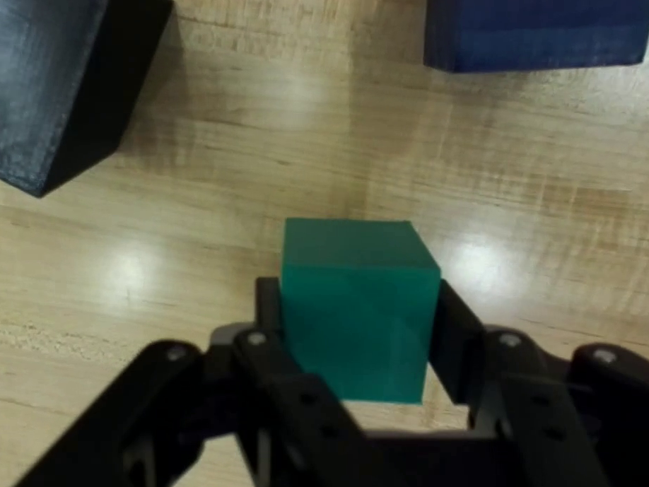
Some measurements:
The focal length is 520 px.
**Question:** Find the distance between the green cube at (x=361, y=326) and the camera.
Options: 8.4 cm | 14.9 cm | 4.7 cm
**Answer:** 14.9 cm

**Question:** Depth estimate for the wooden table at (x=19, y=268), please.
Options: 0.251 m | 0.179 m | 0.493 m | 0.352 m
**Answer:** 0.251 m

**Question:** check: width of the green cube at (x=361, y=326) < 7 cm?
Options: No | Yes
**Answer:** Yes

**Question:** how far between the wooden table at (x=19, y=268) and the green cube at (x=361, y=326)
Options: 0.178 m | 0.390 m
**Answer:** 0.178 m

